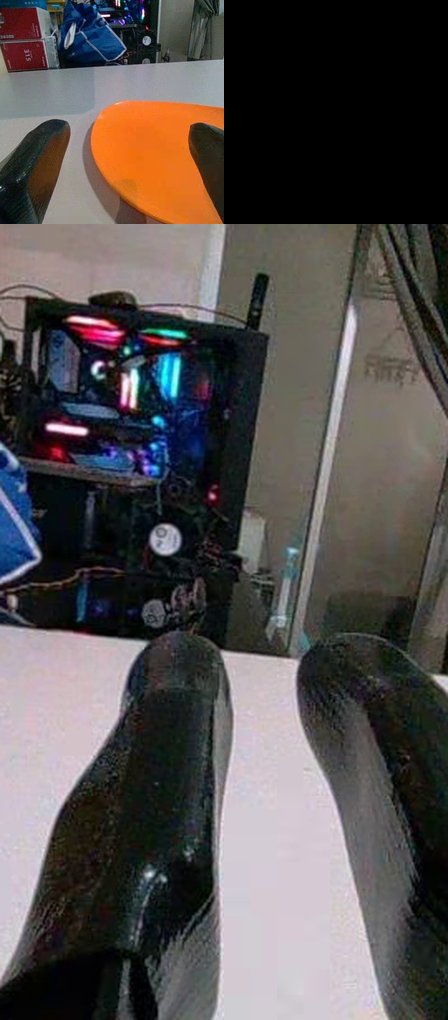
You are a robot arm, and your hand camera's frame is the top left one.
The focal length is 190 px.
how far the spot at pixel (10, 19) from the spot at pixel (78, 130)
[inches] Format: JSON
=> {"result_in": 23.9}
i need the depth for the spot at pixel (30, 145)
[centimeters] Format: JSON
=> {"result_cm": 7.0}
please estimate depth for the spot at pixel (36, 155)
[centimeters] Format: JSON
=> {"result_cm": 6.6}
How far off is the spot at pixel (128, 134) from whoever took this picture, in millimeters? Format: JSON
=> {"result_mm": 253}
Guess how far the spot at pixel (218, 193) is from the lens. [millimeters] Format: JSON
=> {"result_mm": 77}
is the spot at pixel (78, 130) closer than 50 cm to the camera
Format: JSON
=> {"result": true}
